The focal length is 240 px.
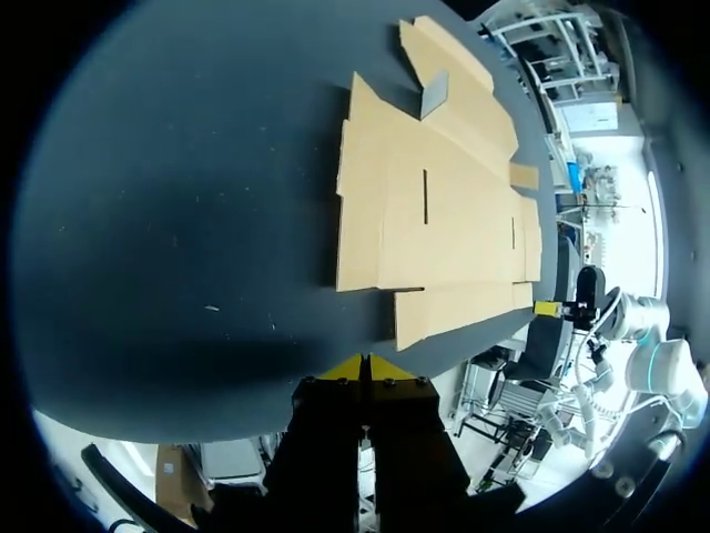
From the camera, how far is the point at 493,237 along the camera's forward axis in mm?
240

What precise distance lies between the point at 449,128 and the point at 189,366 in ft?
0.906

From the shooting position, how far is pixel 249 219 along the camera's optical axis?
0.334ft

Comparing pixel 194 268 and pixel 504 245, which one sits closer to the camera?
pixel 194 268

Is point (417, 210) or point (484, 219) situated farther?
point (484, 219)

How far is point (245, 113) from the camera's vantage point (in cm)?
9.2

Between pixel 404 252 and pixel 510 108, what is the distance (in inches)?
18.04

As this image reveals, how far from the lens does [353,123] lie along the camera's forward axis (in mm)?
110

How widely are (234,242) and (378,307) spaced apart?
0.314ft

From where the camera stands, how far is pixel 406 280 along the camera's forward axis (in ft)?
0.530

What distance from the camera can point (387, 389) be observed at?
74 mm

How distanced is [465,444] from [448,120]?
3002 millimetres

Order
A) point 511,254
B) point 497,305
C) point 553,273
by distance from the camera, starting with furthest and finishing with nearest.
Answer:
point 553,273 → point 511,254 → point 497,305

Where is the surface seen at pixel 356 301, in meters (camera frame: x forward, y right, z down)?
(0.142, -0.005, 0.016)

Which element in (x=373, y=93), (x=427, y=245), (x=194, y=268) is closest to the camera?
(x=194, y=268)

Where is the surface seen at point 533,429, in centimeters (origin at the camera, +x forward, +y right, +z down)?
(115.3, 129.7, 119.7)

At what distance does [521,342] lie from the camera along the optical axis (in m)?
1.069

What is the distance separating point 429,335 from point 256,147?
174 mm

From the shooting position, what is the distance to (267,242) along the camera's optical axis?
10.8 cm

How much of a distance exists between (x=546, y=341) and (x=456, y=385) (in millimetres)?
915

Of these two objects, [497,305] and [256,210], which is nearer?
[256,210]

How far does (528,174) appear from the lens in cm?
25.7

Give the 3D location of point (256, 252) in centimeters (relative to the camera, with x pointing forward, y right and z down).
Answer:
(10.6, -5.3, -1.1)
